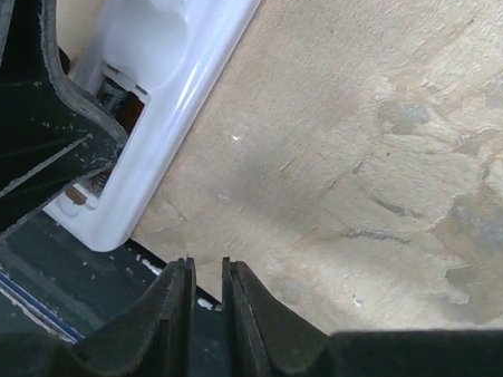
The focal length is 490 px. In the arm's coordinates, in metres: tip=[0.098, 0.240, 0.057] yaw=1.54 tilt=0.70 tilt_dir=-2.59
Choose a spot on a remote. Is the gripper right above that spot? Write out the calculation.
Remote: pixel (180, 48)
Where the gripper would land: (259, 218)
Gap right in the image ≈ -0.023 m
Gap up in the image ≈ 0.064 m
Image right, in the arm's axes = (cos(yaw), sin(yaw)) = (cos(1.54), sin(1.54)) = (0.031, 1.000)
Image up, in the arm's axes = (-sin(yaw), cos(yaw)) = (-1.000, 0.031)
Move = gap right × image right + gap up × image up = -0.023 × (0.031, 1.000) + 0.064 × (-1.000, 0.031) = (-0.065, -0.021) m
Goal = tip + move = (0.098, 0.240) + (-0.065, -0.021) = (0.033, 0.219) m
Length of the move = √((-0.065)² + (-0.021)²) = 0.068 m
Lined up (within 0.02 m)? 0.068 ≥ 0.02, so no
